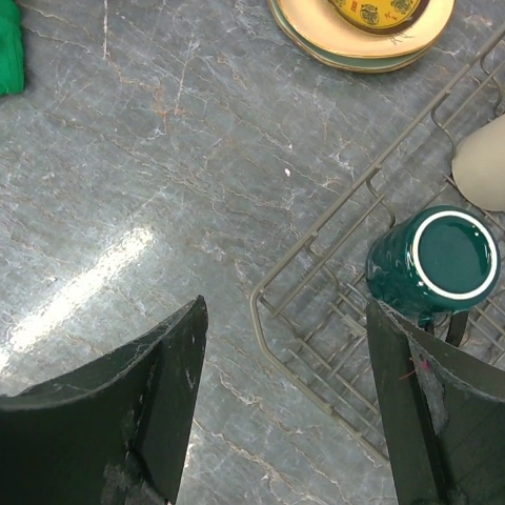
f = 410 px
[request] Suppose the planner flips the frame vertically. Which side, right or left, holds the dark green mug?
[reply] right
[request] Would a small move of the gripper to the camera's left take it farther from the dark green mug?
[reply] yes
